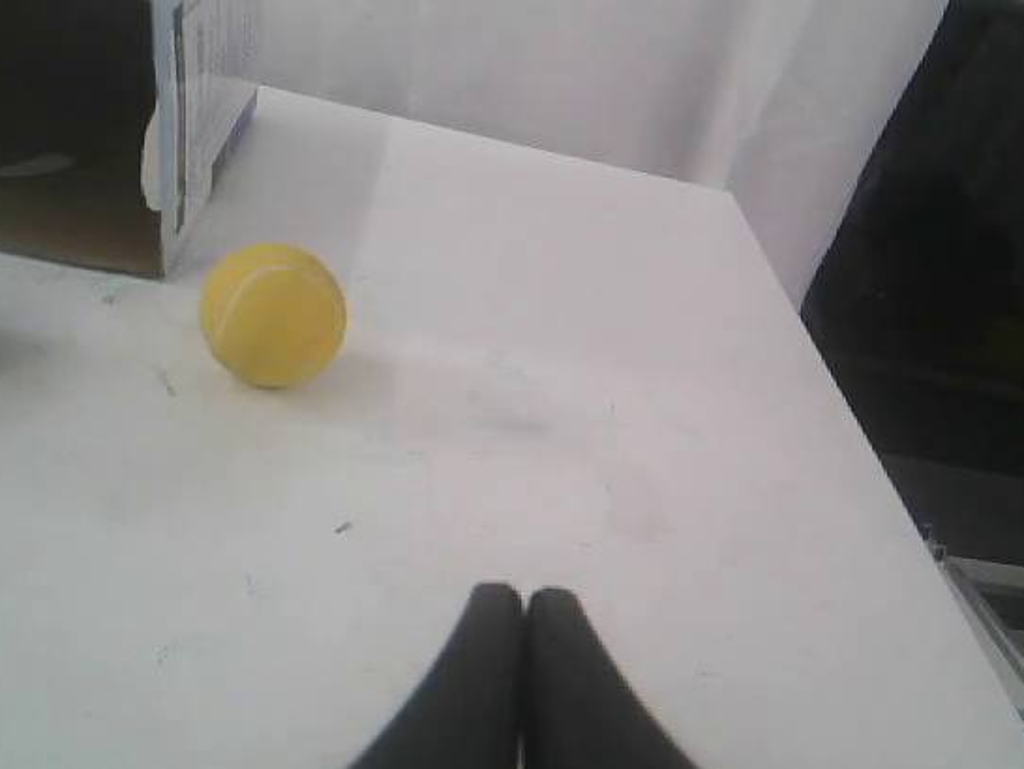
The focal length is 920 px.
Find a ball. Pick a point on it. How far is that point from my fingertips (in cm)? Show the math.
Where the fingertips would meet: at (519, 655), depth ≈ 12.0 cm
Ball: at (274, 310), depth ≈ 37.6 cm
Forward = object depth − fingertip depth = 37.6 − 12.0 = 25.6 cm
Right of the fingertips ≈ -10.1 cm
Down from the fingertips ≈ -7.2 cm
Distance = √(forward² + right² + down²) = √(25.6² + (-10.1)² + (-7.2)²) = 28.4 cm
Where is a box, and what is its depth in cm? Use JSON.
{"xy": [87, 120], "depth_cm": 39.9}
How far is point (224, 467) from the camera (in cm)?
36.5
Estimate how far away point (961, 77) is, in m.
1.82
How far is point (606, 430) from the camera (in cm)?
44.9
